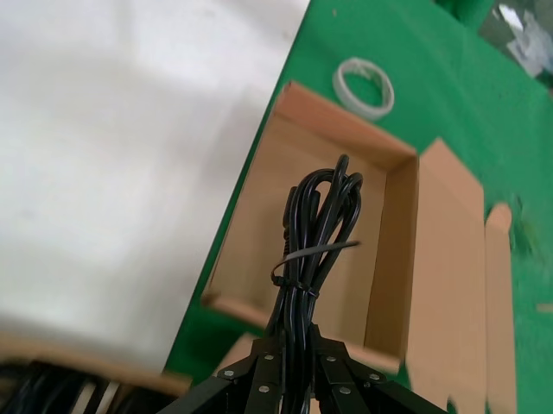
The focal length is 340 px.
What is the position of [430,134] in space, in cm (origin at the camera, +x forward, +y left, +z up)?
(50.2, -22.7, 11.1)

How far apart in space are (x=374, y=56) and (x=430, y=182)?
0.233 metres

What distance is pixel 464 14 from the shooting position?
114.0 cm

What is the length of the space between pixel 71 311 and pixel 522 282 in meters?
0.548

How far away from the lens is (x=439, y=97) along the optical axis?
0.545 meters

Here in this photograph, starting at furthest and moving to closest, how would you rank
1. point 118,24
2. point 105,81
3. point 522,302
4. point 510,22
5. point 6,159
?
point 510,22 > point 522,302 > point 118,24 > point 105,81 > point 6,159

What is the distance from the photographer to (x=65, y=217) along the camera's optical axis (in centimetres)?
26.9

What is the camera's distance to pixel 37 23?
31.5 centimetres

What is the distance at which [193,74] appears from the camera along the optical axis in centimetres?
36.6

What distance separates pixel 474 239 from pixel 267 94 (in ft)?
1.071

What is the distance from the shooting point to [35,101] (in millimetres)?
291

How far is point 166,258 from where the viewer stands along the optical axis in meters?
0.291

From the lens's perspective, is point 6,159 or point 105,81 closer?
point 6,159

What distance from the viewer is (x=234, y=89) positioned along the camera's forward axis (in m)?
0.383

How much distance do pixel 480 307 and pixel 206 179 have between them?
36.4cm

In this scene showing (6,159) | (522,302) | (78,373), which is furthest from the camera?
(522,302)

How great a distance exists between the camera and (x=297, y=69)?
43.6 cm

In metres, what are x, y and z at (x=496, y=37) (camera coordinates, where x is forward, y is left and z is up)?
(2.288, -1.491, 1.177)

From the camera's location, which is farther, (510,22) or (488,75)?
(510,22)

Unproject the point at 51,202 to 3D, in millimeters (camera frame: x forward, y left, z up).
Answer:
(269, 182, 6)

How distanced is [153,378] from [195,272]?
0.100m

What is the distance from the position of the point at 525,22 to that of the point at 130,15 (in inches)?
128.02

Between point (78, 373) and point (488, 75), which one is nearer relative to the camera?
point (78, 373)
